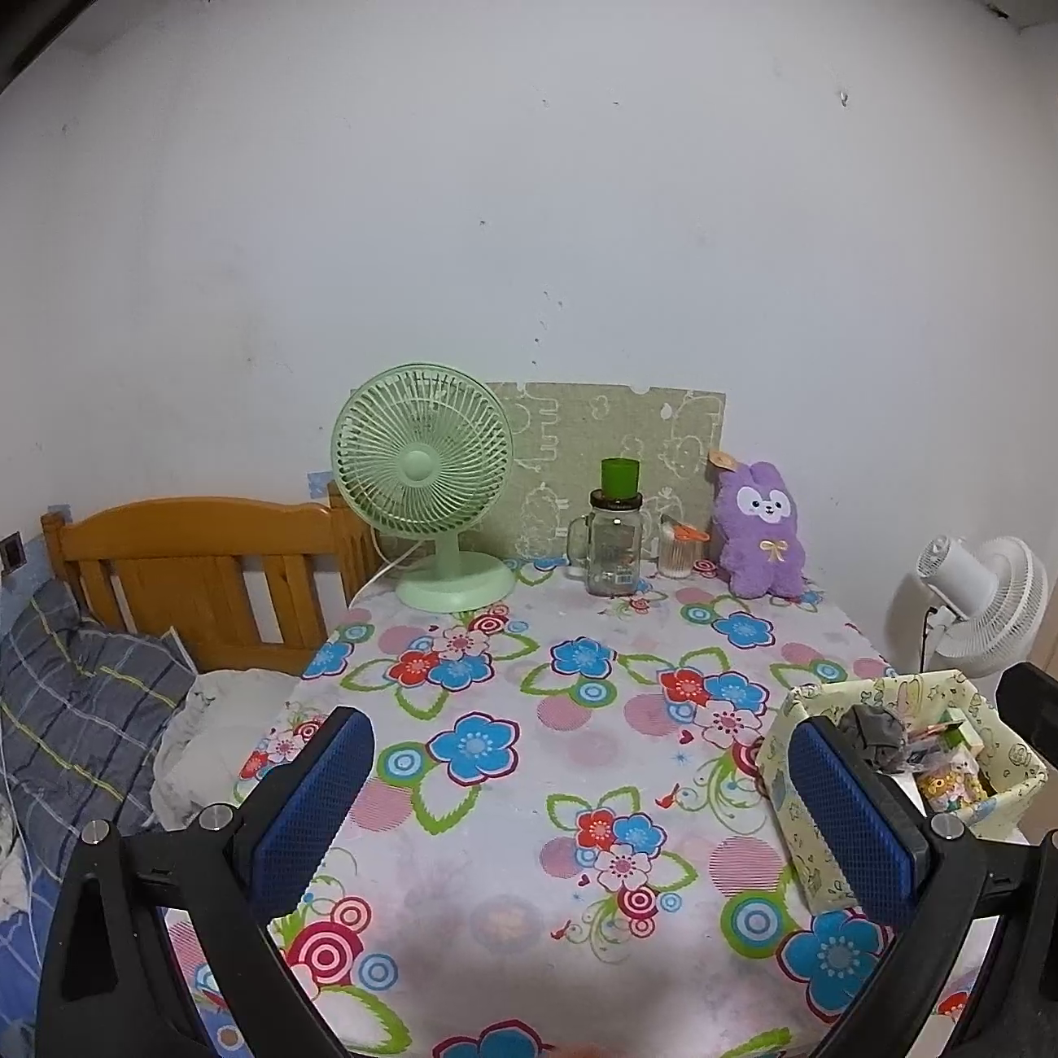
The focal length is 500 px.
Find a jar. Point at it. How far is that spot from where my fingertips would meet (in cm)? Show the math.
Where the fingertips would meet: at (577, 699), depth: about 13.1 cm
Jar: at (614, 545), depth: about 67.6 cm
Ahead = object depth - fingertip depth = 67.6 - 13.1 = 54.5 cm
Right of the fingertips: about 4.9 cm
Down from the fingertips: about -6.6 cm
Distance = sqrt(ahead^2 + right^2 + down^2) = sqrt(54.5^2 + 4.9^2 + (-6.6)^2) = 55.1 cm
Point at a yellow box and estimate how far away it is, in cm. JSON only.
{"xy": [805, 846], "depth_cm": 28.3}
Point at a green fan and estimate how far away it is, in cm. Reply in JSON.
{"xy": [426, 488], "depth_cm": 54.0}
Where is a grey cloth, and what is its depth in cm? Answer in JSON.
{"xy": [874, 728], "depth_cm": 31.9}
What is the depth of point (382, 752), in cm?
40.7
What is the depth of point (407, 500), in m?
0.55
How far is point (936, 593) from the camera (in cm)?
73.9
